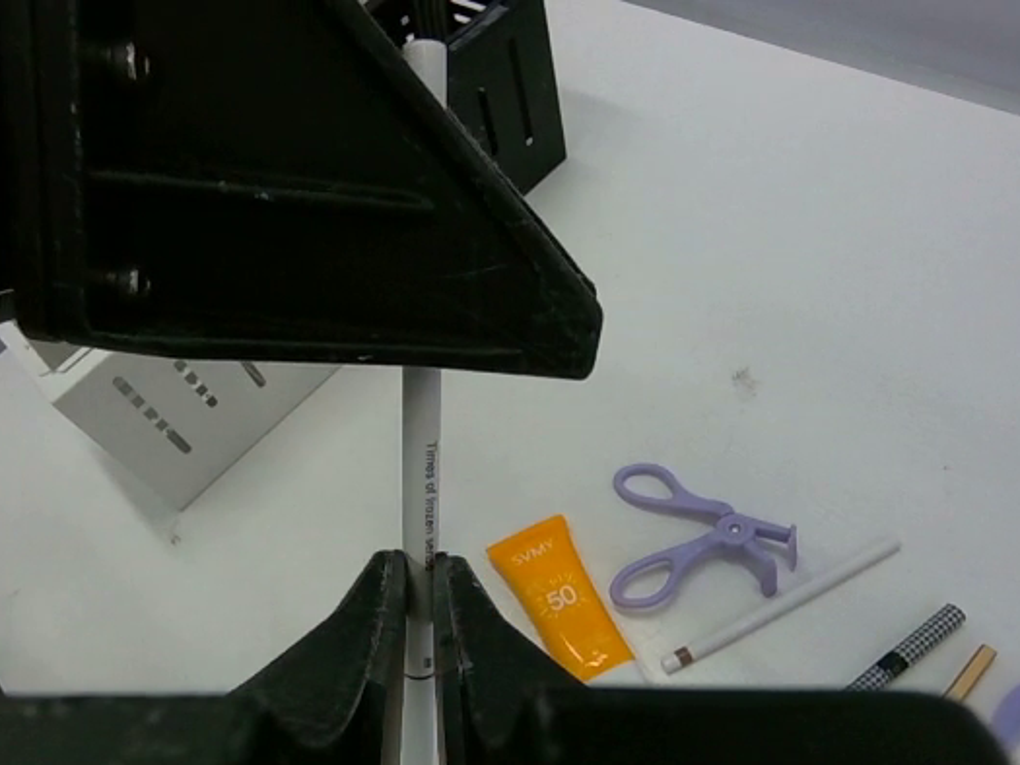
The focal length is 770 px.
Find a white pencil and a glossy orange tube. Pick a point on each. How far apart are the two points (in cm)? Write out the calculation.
White pencil: at (682, 659), depth: about 35.9 cm
Glossy orange tube: at (539, 564), depth: about 39.3 cm
Gap in the image plane: about 7.5 cm
Depth gap = 39.3 - 35.9 = 3.4 cm
Total distance = sqrt(gap in the image plane^2 + depth gap^2) = sqrt(7.5^2 + 3.4^2) = 8.2 cm
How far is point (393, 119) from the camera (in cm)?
11.0
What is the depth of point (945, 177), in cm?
46.0
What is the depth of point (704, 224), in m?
0.494
